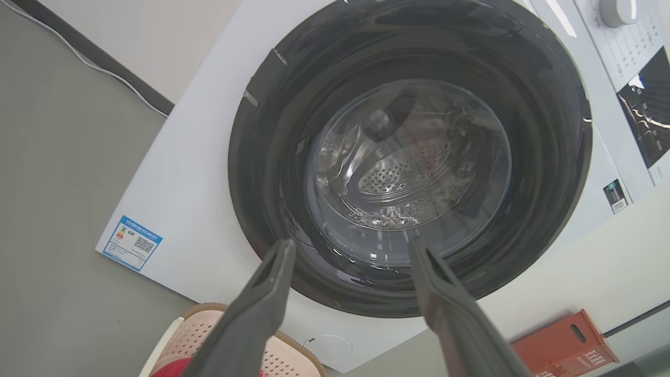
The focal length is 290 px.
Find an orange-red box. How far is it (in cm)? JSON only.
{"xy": [563, 348], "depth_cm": 115.3}
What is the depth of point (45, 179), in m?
0.466
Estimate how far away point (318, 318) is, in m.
0.535
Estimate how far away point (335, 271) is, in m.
0.443
